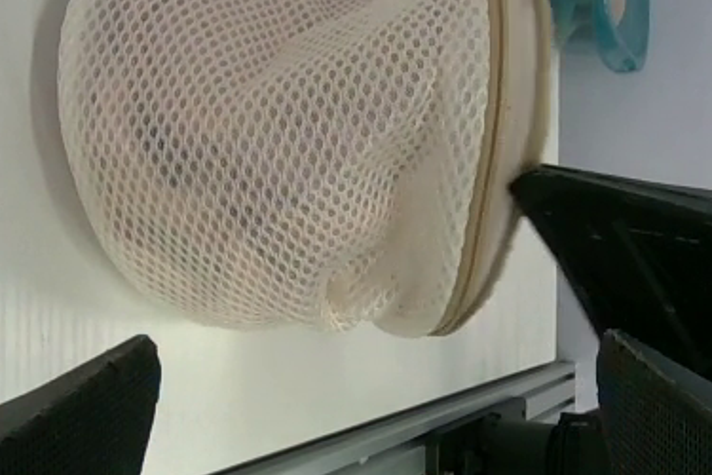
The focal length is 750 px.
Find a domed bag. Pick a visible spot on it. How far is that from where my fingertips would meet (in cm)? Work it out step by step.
Where the fingertips would meet: pixel (370, 347), depth ≈ 14.9 cm
Domed bag: pixel (302, 122), depth ≈ 23.9 cm
Ahead = object depth - fingertip depth = 23.9 - 14.9 = 9.0 cm
Right of the fingertips ≈ -2.3 cm
Down from the fingertips ≈ -6.1 cm
Total distance = √(ahead² + right² + down²) = √(9.0² + (-2.3)² + (-6.1)²) = 11.1 cm
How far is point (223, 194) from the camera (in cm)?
24.7
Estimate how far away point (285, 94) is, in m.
0.24
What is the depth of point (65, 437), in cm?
10.5
